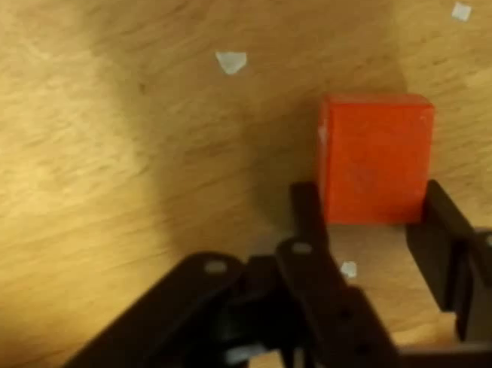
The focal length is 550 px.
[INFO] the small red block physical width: 1.1 inches
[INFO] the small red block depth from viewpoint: 5.6 inches
